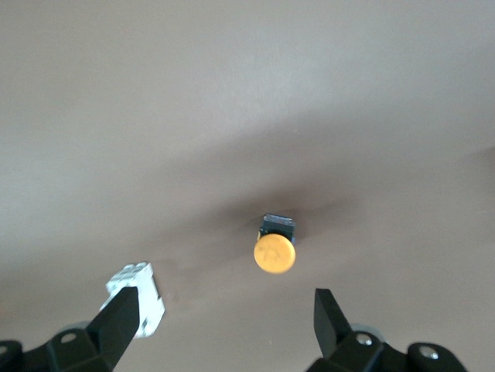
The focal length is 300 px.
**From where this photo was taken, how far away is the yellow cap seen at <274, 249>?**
284mm

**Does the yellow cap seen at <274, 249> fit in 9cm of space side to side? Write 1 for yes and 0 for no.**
1

